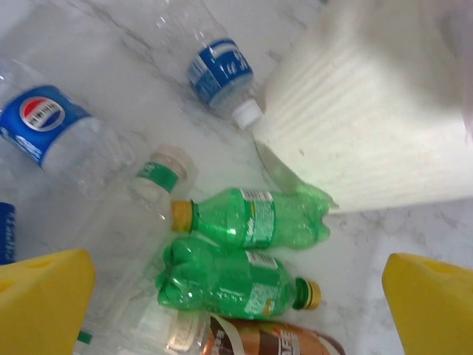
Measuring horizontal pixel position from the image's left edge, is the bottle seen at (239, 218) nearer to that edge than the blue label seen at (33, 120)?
no
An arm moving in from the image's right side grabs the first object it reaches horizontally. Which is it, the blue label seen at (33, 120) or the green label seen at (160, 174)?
the green label
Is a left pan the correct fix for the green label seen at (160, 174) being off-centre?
yes
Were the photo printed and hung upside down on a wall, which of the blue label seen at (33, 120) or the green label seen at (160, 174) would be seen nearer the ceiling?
the green label
